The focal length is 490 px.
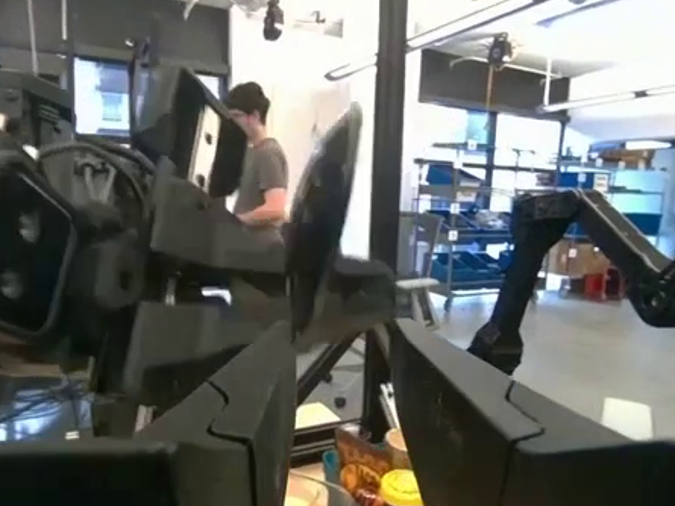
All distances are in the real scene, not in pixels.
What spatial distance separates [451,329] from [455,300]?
719 mm

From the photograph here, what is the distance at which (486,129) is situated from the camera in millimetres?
5004

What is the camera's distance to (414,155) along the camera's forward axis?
16.120 feet

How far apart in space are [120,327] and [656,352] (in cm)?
452.0

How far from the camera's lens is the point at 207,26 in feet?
14.07

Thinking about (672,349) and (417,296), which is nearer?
(417,296)

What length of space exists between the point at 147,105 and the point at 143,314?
84 millimetres

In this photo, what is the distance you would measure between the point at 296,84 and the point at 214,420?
4795 mm

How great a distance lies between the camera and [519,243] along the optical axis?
0.74 meters

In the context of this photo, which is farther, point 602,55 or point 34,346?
point 602,55

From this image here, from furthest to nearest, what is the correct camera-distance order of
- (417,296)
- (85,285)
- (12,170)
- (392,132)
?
(417,296) → (392,132) → (85,285) → (12,170)

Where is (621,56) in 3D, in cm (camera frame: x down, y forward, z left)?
(-181.1, 468.6, -260.6)

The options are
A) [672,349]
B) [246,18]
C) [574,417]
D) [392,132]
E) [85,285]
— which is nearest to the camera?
[574,417]

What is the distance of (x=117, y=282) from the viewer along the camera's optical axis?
16.2 cm

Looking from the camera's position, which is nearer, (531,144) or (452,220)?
(452,220)

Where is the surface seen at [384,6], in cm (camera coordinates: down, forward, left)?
(-34.6, 69.5, -6.5)

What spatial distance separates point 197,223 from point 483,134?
5200mm

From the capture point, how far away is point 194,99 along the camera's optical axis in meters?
0.20

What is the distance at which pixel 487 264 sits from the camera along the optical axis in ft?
15.08

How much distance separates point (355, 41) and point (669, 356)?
3630 millimetres

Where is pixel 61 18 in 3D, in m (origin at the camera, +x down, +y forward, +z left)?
(-1.856, 3.732, 2.184)

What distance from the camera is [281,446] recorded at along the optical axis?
0.255 ft

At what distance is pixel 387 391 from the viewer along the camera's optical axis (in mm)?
747
